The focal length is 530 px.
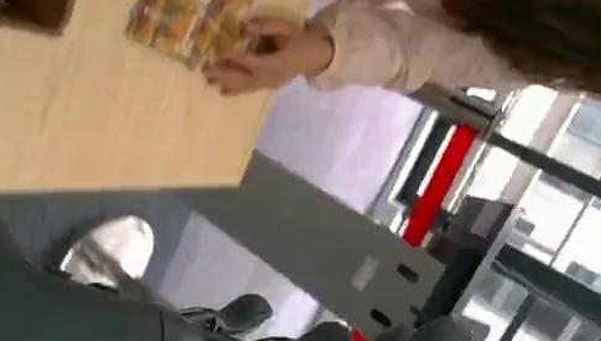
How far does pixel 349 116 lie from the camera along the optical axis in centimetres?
273.4

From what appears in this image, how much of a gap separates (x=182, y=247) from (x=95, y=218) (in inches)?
19.38

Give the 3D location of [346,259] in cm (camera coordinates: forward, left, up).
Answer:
(106.6, -9.4, -18.2)

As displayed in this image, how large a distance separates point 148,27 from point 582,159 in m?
3.459

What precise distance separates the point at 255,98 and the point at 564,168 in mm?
3236

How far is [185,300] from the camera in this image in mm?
2198

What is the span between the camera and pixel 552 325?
348.0 centimetres

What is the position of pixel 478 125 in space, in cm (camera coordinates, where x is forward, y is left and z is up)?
(109.7, -37.3, 9.4)

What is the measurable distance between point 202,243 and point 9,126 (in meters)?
1.749

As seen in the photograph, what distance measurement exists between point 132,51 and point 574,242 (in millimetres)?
3532

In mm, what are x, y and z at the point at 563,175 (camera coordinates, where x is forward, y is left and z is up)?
(3362, -1720, -31)

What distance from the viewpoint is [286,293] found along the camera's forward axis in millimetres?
3095

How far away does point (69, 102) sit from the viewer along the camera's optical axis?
0.461 metres

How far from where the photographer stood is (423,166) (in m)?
3.725

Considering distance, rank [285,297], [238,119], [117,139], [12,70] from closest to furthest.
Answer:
[12,70]
[117,139]
[238,119]
[285,297]

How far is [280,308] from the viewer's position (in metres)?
3.100

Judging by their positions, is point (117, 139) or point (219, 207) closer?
point (117, 139)

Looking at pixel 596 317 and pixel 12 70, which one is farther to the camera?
pixel 596 317

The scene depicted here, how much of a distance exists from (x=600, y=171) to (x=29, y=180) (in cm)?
354.6

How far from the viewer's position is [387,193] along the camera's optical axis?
3657 millimetres

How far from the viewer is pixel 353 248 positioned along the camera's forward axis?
106.6 cm

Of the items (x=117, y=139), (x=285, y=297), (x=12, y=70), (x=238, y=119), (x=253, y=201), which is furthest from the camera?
(x=285, y=297)
